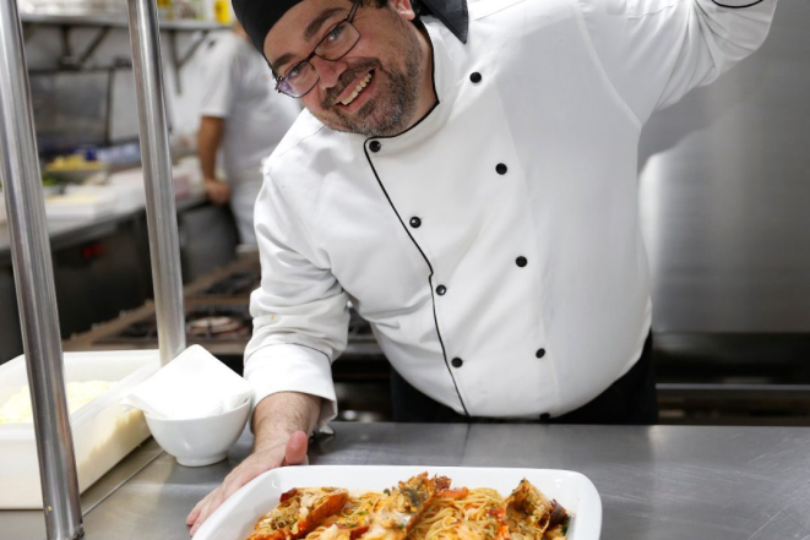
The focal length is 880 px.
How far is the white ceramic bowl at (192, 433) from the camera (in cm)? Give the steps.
Opposite edges: (146, 422), (251, 408)
Physical span ≈ 18.4 cm
Apparent span = √((251 - 146)² + (422 - 408)²) = 106 px
Depth = focal length × physical span / apparent span = 880 × 18.4 / 106 = 152.8 cm
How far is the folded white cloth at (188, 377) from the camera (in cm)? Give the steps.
Opposite edges: (123, 397), (252, 396)
Physical span ≈ 23.0 cm
Apparent span = √((252 - 123)² + (397 - 396)²) = 129 px
Depth = focal length × physical span / apparent span = 880 × 23.0 / 129 = 156.9 cm
